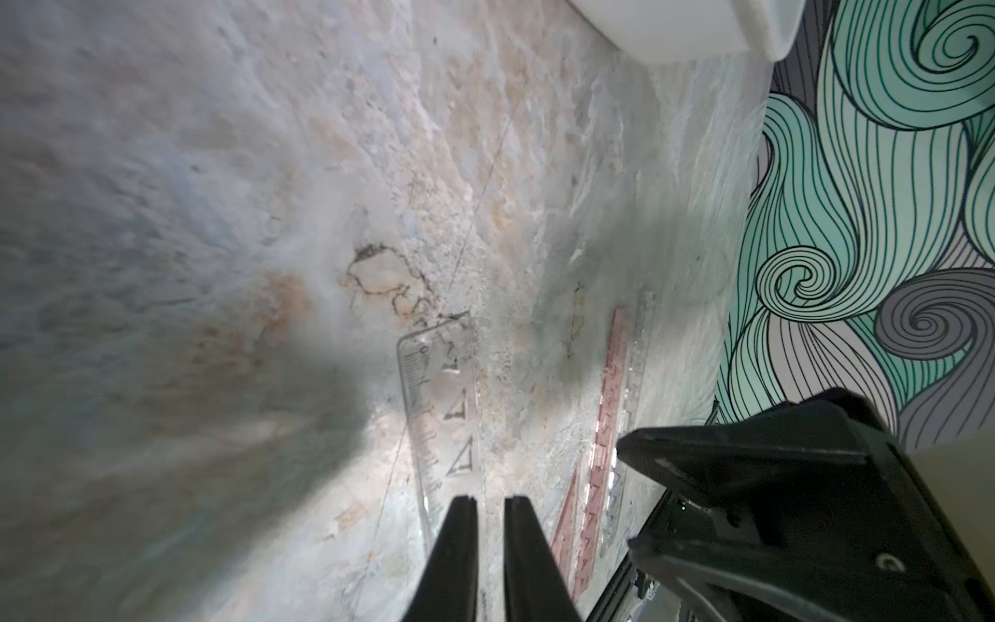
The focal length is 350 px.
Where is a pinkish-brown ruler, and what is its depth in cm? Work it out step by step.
Location: (620, 327)
Opposite edges: (581, 592), (623, 308)
Apparent span = √((623 − 581)² + (592 − 308)²) = 287 px
Physical span ≈ 21.0 cm
Distance = focal length × physical span ÷ apparent span = 350 × 21.0 ÷ 287 = 25.6 cm
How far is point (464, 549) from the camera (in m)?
0.074
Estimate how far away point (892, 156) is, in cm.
49.4
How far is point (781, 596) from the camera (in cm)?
10.7
